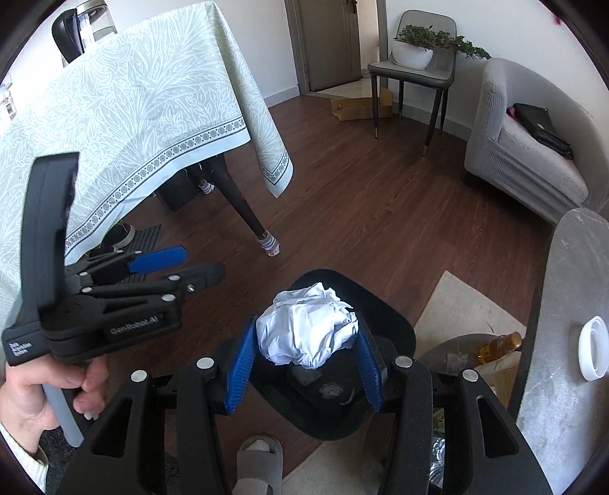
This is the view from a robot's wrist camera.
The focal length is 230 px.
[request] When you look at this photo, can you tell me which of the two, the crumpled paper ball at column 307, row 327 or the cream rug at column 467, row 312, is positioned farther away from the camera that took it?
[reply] cream rug
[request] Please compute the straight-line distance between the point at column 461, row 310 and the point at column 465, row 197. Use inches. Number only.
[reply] 21.5
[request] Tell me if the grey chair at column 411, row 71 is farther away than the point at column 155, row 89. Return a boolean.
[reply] true
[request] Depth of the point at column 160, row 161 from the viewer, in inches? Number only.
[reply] 12.1
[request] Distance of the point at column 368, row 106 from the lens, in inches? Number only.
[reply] 49.5
